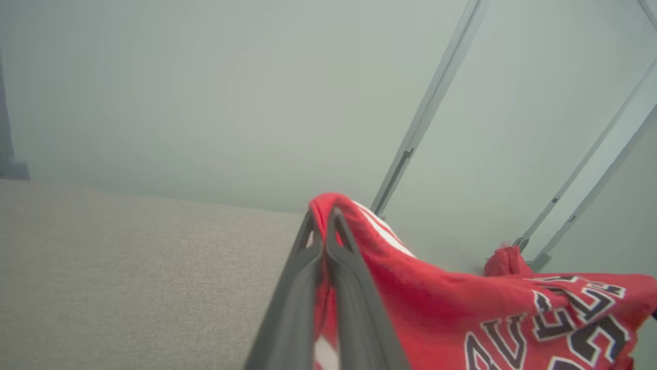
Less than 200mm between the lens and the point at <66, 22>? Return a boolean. false
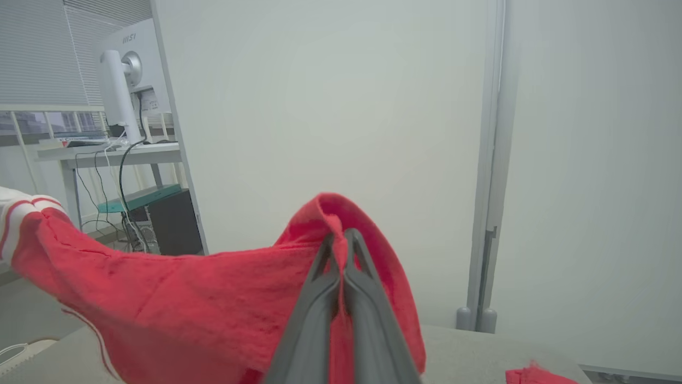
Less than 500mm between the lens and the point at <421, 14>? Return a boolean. false
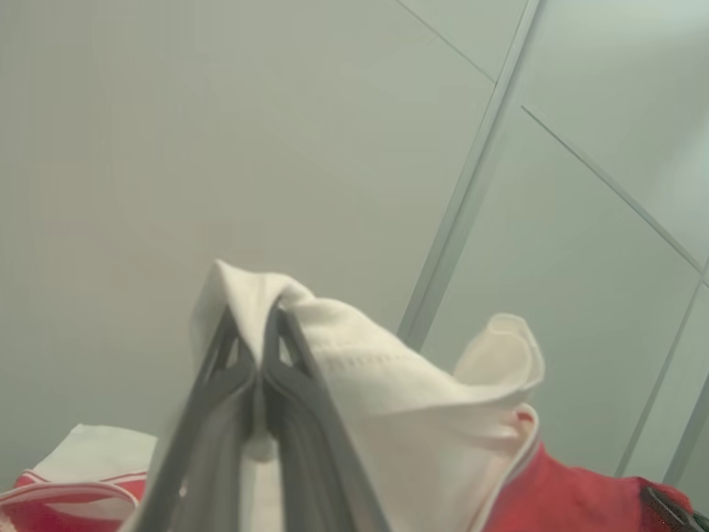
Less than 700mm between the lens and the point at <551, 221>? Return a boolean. false
